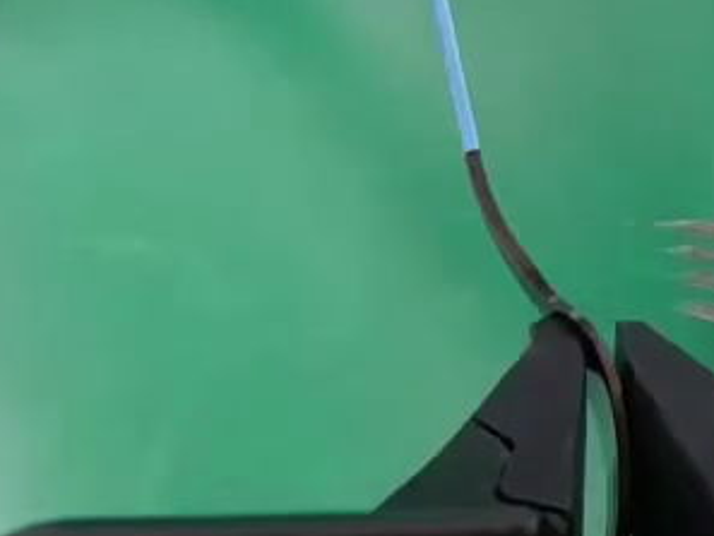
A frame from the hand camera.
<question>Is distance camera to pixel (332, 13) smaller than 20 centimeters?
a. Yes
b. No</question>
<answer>b</answer>
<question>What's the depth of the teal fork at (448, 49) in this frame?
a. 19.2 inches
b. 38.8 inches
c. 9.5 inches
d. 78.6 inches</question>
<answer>c</answer>
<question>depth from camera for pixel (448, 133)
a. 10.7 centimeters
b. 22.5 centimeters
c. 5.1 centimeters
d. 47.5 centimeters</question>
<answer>b</answer>
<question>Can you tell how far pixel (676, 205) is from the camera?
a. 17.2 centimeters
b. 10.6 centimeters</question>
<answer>a</answer>
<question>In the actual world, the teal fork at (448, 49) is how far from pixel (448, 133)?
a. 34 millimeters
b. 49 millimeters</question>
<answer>a</answer>
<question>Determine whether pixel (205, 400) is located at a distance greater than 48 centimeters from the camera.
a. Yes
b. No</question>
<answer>b</answer>
